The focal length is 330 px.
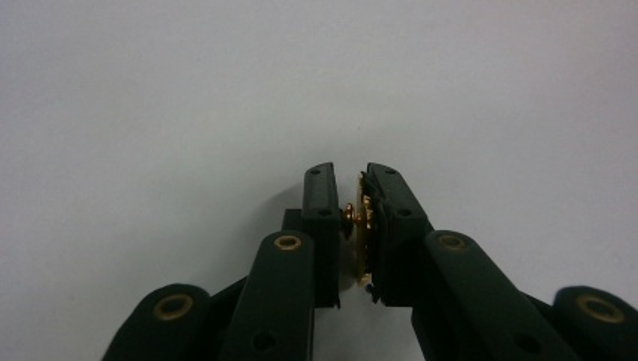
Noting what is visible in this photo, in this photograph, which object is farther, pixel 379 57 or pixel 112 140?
pixel 379 57

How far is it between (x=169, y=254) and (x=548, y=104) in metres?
0.170

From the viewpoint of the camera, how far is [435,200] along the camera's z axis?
0.408 ft

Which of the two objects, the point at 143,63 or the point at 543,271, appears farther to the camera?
the point at 143,63

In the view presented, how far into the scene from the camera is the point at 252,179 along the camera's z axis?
0.125 m

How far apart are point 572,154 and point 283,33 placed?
140mm

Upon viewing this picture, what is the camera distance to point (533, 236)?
121mm

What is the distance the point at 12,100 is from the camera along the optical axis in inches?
5.40

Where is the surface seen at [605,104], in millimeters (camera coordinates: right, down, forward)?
(131, -35, 148)

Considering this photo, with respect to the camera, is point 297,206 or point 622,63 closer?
point 297,206

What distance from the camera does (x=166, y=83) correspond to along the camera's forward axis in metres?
0.143

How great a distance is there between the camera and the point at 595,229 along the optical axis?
12.4 cm

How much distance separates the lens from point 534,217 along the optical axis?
124 mm

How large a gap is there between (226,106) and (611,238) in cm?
16.0

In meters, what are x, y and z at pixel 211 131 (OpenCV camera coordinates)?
(-0.044, -0.020, 0.134)

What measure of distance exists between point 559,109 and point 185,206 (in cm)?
16.4

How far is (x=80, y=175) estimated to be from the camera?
0.123 meters

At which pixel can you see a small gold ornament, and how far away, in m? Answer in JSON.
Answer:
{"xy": [361, 226], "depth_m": 0.089}
